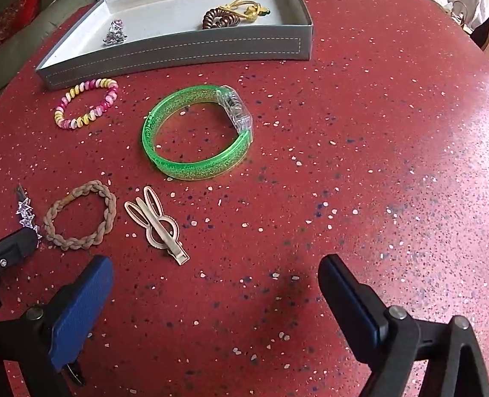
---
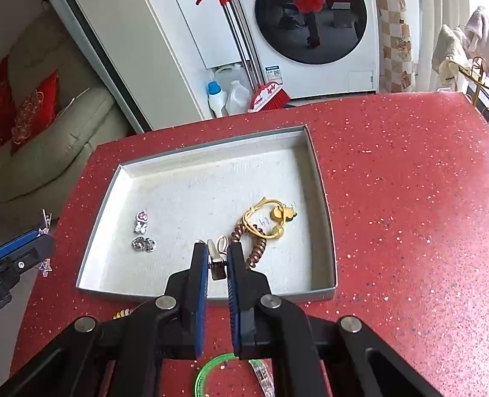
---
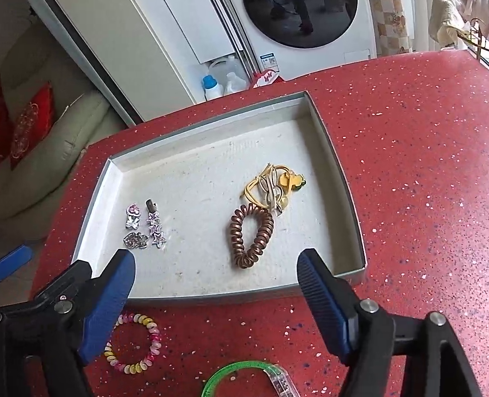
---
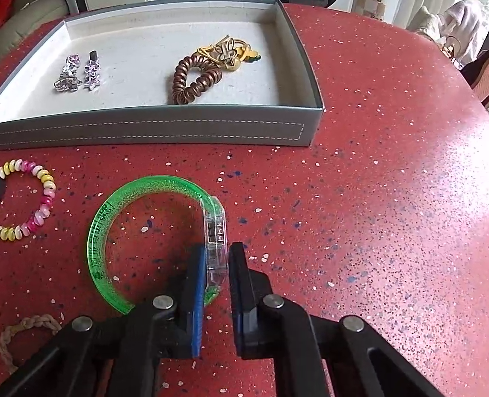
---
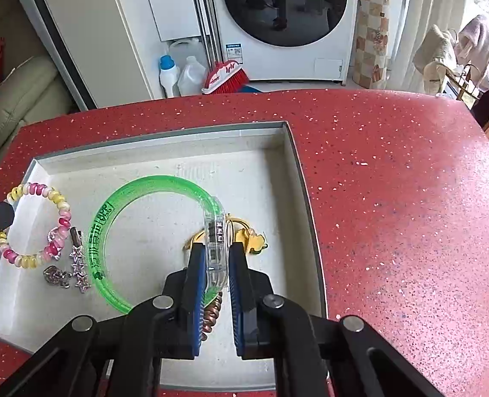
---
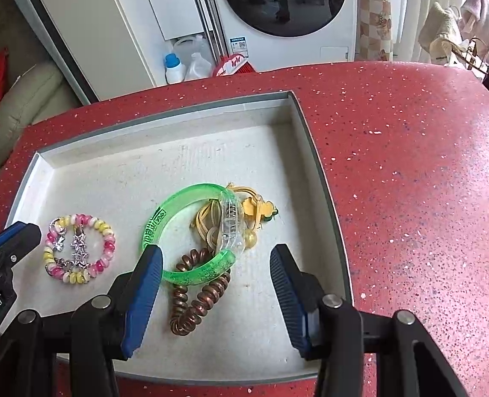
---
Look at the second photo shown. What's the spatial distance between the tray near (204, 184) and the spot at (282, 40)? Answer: about 978 mm
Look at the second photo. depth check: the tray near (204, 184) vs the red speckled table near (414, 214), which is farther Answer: the tray
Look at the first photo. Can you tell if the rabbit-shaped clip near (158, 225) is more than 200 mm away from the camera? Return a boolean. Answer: false
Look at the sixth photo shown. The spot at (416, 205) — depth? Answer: about 181 mm
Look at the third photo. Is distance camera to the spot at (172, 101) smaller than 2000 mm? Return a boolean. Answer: true
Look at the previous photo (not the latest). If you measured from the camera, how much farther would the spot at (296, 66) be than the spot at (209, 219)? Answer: about 964 mm
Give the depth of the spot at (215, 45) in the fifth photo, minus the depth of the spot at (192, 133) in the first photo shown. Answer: 742 mm
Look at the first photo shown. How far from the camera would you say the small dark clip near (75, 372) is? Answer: about 108 mm
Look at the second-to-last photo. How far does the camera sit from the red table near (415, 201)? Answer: about 221 mm
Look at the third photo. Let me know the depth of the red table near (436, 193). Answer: about 197 mm
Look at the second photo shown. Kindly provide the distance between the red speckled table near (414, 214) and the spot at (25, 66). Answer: about 1915 mm
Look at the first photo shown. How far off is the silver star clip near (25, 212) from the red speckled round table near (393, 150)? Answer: about 279 mm
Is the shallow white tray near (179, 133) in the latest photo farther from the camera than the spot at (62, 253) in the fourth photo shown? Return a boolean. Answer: true
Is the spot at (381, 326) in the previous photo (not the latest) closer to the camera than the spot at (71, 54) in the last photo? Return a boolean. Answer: true
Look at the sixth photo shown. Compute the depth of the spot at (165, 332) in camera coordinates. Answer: about 157 mm
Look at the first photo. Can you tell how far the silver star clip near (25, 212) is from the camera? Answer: about 153 mm
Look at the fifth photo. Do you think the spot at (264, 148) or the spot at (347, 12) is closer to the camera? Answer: the spot at (264, 148)
